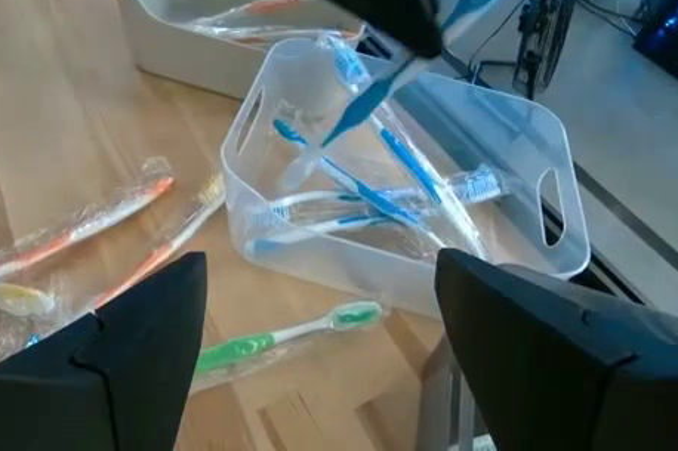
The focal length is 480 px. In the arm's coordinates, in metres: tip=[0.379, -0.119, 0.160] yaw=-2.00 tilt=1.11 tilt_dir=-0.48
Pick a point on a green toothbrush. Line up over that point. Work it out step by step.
Green toothbrush: pixel (356, 315)
Going straight down, the gripper lands: below the picture
Error right in the picture ≈ 0.049 m
Error up in the picture ≈ 0.078 m
Picture right, in the arm's axes = (cos(yaw), sin(yaw)) = (cos(-2.00), sin(-2.00)) = (-0.416, -0.909)
Picture up, in the arm's axes = (-sin(yaw), cos(yaw)) = (0.909, -0.416)
Move = error right × picture right + error up × picture up = 0.049 × (-0.416, -0.909) + 0.078 × (0.909, -0.416) = (0.051, -0.077) m
Target = tip + move = (0.379, -0.119) + (0.051, -0.077) = (0.430, -0.196) m
Distance to move = √(0.051² + (-0.077)²) = 0.092 m
Lined up to begin with (within 0.02 m)? 0.092 ≥ 0.02, so no
